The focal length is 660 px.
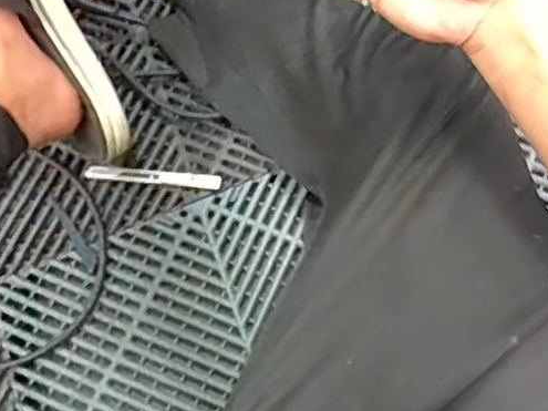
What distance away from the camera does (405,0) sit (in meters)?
0.353

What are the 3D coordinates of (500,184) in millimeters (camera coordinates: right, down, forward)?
(156, -14, 440)

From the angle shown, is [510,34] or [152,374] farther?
[152,374]

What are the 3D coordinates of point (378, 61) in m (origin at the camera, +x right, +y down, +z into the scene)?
(0.079, -0.109, 0.492)

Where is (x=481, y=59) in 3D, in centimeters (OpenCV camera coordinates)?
(11.5, -8.1, 35.2)

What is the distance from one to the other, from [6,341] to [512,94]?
503 millimetres

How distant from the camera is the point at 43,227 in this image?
26.61 inches

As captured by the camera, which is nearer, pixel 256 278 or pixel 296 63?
pixel 296 63

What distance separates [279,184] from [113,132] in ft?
0.510

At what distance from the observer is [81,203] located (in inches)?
26.45

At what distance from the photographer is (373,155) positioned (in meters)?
0.467

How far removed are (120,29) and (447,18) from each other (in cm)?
45.9

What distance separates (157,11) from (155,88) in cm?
9.1

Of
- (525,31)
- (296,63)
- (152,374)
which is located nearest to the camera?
(525,31)

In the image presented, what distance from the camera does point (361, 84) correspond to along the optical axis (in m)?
0.497

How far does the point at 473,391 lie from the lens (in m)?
0.413

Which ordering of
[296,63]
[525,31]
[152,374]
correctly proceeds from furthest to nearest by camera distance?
[152,374]
[296,63]
[525,31]

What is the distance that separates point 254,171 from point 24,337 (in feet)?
0.806

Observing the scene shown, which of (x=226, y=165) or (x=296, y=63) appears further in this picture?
(x=226, y=165)

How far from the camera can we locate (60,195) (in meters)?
0.677

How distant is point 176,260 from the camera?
0.646 meters

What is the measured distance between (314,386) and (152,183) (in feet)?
1.097

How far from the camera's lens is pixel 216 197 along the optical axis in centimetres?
65.6
